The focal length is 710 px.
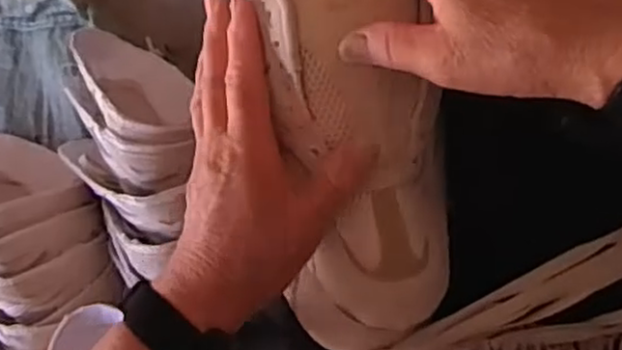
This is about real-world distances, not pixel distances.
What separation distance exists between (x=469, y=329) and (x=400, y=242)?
77 millimetres

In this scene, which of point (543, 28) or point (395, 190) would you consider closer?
point (543, 28)

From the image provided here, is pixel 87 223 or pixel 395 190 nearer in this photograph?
pixel 395 190

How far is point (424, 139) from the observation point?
387 mm

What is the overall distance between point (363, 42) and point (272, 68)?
0.05 m

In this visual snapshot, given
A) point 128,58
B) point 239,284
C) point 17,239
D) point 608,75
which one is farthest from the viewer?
point 128,58

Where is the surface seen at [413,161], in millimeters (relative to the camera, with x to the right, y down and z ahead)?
(57, -7, 389)

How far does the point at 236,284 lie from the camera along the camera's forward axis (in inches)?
13.60

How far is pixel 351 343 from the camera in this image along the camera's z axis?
0.41 meters

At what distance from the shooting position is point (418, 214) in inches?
15.23

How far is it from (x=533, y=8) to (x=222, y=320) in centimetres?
20.3

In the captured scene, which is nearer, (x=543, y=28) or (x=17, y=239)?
(x=543, y=28)

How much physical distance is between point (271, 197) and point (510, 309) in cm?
15.5

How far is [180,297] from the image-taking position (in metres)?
0.34

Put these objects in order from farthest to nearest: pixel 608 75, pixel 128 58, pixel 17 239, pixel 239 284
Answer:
pixel 128 58, pixel 17 239, pixel 239 284, pixel 608 75

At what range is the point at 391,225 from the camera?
37.0 centimetres

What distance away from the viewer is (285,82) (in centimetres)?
36.2

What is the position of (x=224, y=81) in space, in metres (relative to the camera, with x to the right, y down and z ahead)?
(-0.044, -0.048, 0.367)

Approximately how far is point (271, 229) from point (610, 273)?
193mm

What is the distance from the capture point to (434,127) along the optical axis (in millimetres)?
397

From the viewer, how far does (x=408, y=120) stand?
0.38 meters

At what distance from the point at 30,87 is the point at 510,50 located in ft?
2.49

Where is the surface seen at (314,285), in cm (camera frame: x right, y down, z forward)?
(0.2, 6.5, 41.2)
